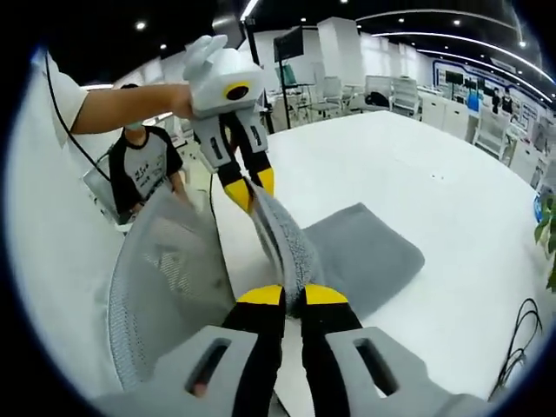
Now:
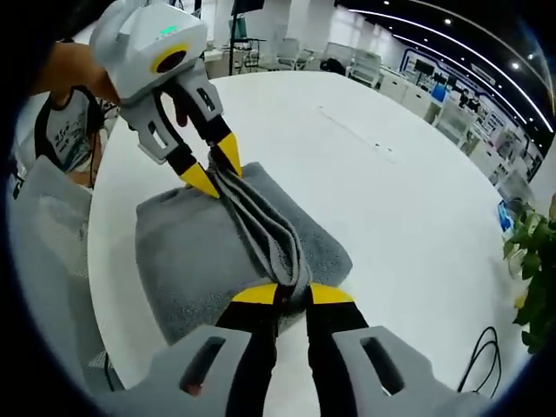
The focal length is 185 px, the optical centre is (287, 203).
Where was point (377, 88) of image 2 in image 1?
[420, 113]
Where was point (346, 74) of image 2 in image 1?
[390, 105]
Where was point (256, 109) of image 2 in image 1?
[342, 159]
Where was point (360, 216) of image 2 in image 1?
[429, 228]
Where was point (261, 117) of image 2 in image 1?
[350, 166]
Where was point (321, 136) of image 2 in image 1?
[395, 177]
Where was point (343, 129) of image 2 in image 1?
[408, 169]
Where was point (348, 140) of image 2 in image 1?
[413, 177]
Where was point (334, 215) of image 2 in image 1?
[414, 229]
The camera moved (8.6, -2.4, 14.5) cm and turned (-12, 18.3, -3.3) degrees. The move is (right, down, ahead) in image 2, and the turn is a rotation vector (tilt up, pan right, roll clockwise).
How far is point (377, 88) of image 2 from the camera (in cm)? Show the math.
Match in image 1: (420, 113)
Lens distortion: too large to triangulate
Depth ≈ 209.5 cm
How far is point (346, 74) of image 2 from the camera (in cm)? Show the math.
Match in image 1: (390, 105)
Lens distortion: too large to triangulate
Depth ≈ 195.4 cm
